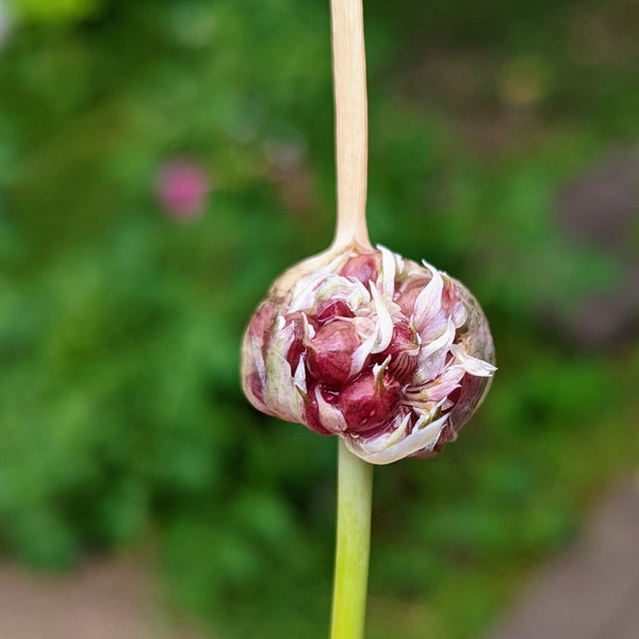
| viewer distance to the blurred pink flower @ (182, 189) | 86.3 centimeters. |
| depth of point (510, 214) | 97.6 centimeters. |
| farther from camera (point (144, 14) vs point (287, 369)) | Point (144, 14). |
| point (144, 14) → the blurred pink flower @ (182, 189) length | 39.9 centimeters. |
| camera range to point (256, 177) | 88.2 centimeters. |
